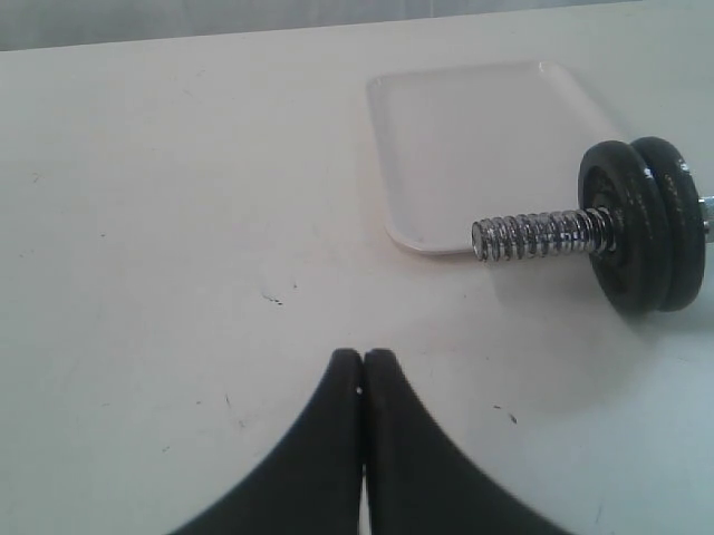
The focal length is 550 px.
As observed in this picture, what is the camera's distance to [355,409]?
91mm

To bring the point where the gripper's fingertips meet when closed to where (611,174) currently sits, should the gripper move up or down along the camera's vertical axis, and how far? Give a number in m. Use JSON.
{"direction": "up", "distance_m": 0.067}

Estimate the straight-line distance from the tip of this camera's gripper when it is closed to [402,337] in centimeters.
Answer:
18.5

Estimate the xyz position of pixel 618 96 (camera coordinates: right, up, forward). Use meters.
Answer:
(0.236, 0.131, 0.496)

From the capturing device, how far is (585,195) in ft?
1.060

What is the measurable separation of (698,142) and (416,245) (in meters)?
0.256

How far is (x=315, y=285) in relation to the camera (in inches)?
13.12

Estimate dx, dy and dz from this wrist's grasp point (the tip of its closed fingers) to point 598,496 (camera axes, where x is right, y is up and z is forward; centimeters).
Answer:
(10.2, -7.6, 11.6)

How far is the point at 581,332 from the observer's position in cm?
30.1

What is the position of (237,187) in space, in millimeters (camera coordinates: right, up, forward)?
(-89, 42, 414)

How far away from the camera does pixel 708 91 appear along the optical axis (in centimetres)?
49.4

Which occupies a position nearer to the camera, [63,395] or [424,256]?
[63,395]

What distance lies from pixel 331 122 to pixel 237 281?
0.671ft

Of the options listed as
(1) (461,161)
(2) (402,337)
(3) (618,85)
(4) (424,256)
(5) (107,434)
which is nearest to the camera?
(5) (107,434)

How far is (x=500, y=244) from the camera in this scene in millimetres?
289

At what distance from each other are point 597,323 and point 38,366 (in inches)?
11.95

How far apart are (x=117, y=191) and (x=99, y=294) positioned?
11.0 centimetres

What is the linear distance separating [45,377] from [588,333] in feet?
0.951

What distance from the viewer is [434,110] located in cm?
49.0

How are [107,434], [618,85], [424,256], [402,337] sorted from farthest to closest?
[618,85], [424,256], [402,337], [107,434]

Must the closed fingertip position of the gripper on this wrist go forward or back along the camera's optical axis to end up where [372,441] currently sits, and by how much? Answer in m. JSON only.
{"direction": "back", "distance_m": 0.031}

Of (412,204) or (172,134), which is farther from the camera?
(172,134)

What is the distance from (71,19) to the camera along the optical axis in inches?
26.26

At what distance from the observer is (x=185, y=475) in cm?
24.9

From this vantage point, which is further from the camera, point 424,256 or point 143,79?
point 143,79

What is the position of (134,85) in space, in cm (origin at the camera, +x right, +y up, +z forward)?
(-22.1, 15.8, 55.6)

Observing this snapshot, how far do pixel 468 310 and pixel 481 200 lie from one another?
102 millimetres
